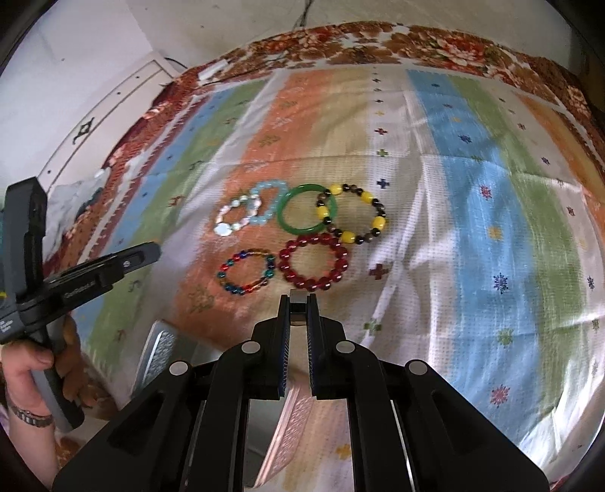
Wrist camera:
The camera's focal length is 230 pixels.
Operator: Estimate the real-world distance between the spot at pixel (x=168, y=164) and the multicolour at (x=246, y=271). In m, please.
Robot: 0.370 m.
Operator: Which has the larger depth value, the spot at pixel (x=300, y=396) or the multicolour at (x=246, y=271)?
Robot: The multicolour at (x=246, y=271).
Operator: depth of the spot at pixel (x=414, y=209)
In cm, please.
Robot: 23.5 cm.
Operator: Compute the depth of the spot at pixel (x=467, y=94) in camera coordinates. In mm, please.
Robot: 334 mm.
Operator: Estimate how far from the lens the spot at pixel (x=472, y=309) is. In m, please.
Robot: 0.169 m.
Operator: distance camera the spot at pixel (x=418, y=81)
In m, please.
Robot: 0.385 m.
